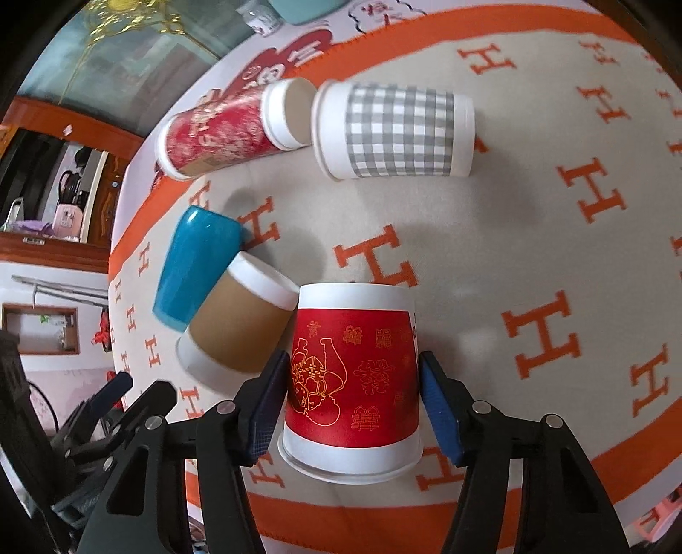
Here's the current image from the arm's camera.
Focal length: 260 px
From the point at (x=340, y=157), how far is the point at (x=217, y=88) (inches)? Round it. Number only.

15

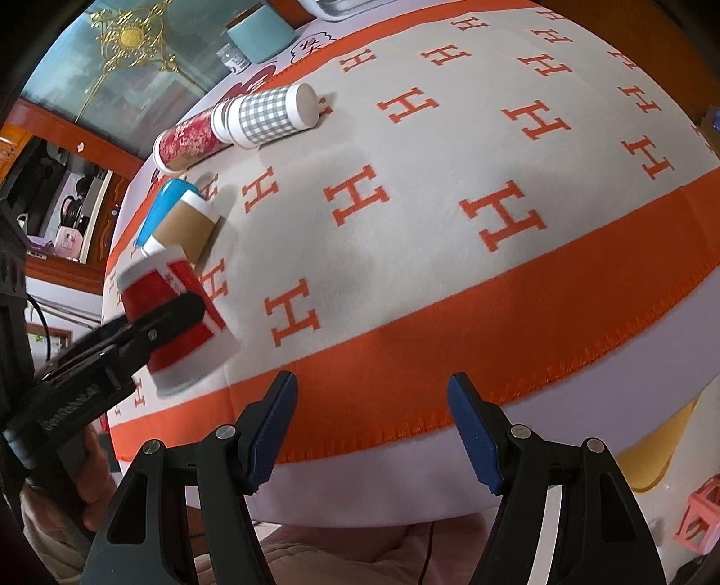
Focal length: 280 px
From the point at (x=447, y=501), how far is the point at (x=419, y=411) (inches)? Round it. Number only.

3

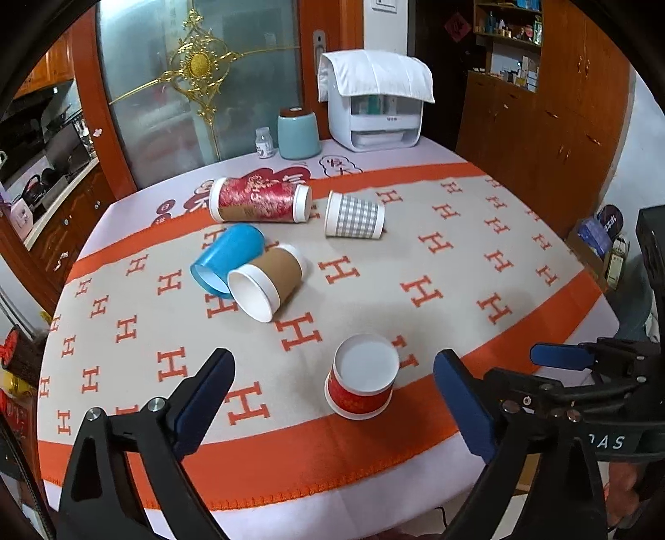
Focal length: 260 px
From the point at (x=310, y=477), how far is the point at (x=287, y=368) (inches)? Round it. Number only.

5

